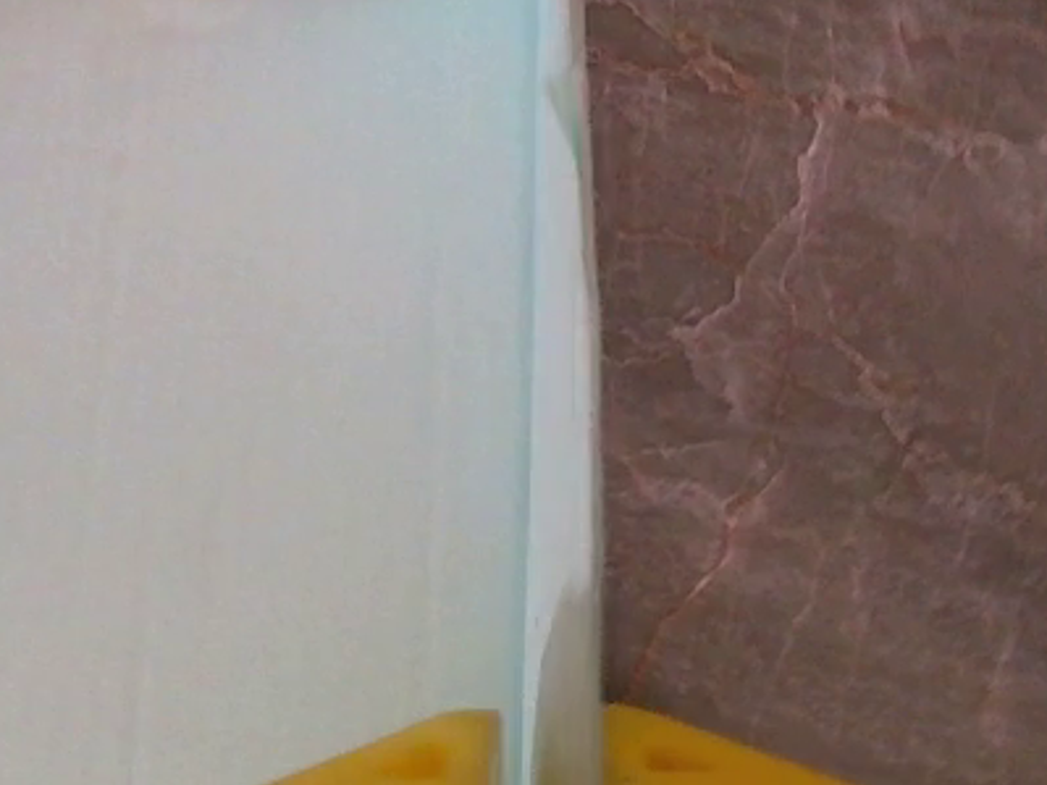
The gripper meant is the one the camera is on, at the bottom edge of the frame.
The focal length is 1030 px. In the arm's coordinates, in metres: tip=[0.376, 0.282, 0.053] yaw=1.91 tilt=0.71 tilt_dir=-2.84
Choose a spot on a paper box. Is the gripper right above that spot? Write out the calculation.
Paper box: pixel (143, 308)
Where the gripper would land: (537, 725)
Error right in the image ~ -0.051 m
Error up in the image ~ 0.051 m
Image right, in the arm's axes = (cos(yaw), sin(yaw)) = (cos(1.91), sin(1.91)) = (-0.333, 0.943)
Image up, in the arm's axes = (-sin(yaw), cos(yaw)) = (-0.943, -0.333)
Move = error right * image right + error up * image up = -0.051 * (-0.333, 0.943) + 0.051 * (-0.943, -0.333) = (-0.031, -0.065) m
Goal = tip + move = (0.376, 0.282) + (-0.031, -0.065) = (0.345, 0.217) m
Distance to move = sqrt((-0.031)**2 + (-0.065)**2) = 0.072 m
Lined up (within 0.02 m)? 0.072 >= 0.02, so no
